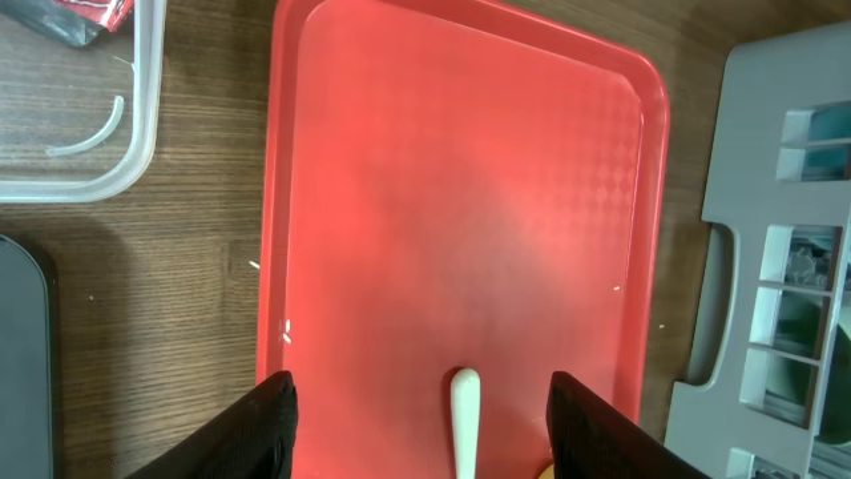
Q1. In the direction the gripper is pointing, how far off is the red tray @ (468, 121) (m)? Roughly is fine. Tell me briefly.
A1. Looks like 0.21 meters.

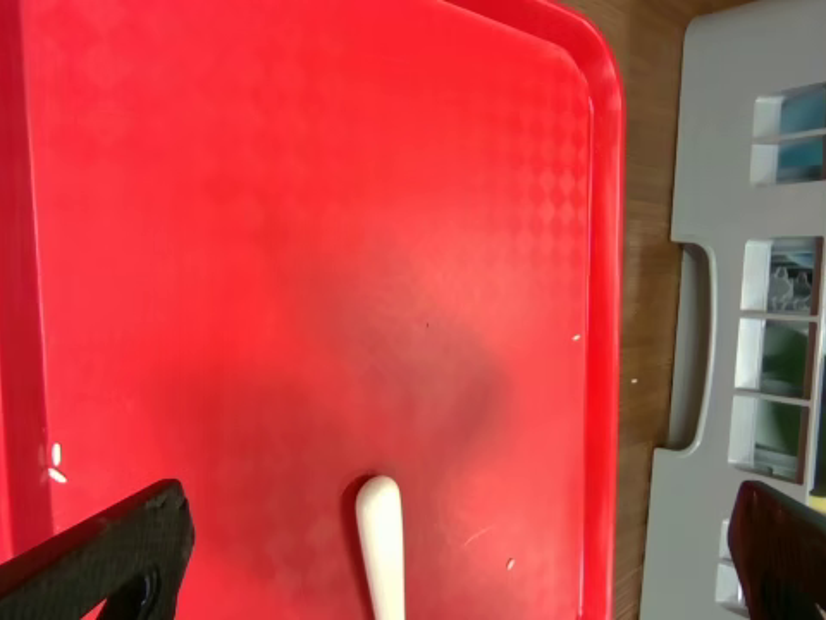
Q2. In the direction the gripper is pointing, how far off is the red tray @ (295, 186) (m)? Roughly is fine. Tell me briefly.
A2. Looks like 0.15 meters.

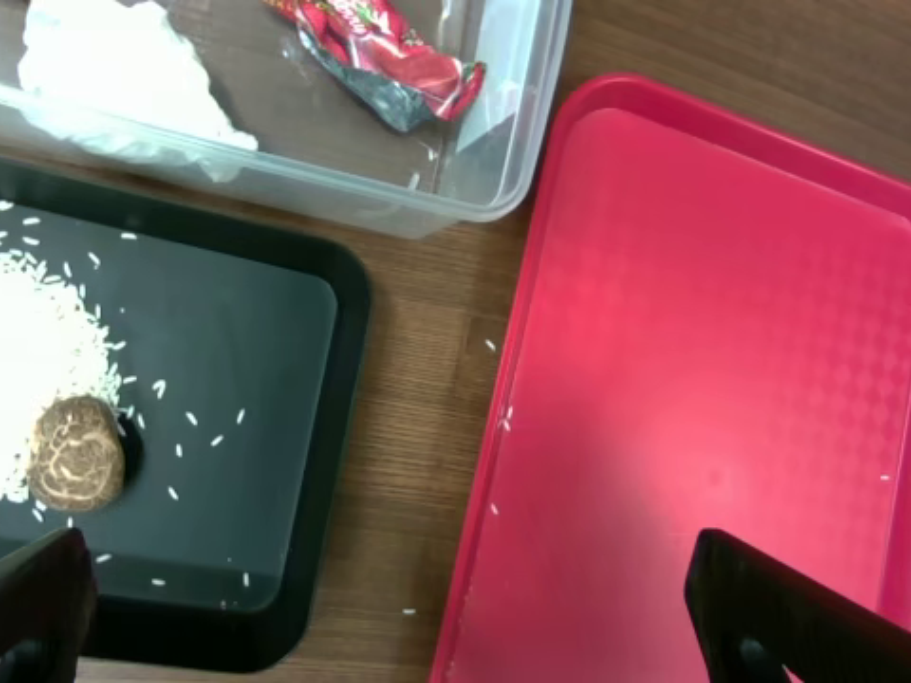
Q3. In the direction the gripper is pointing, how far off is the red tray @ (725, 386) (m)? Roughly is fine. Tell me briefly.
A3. Looks like 0.24 meters.

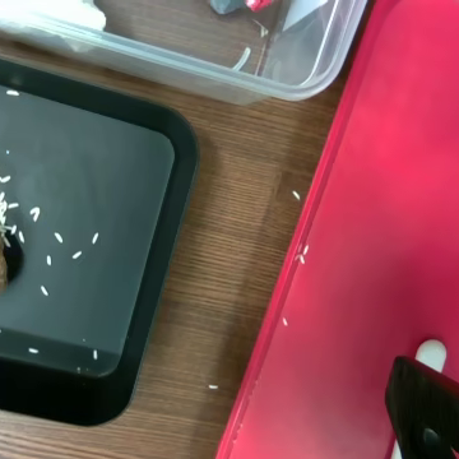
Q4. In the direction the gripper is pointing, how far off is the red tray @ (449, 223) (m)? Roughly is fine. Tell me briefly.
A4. Looks like 0.19 meters.

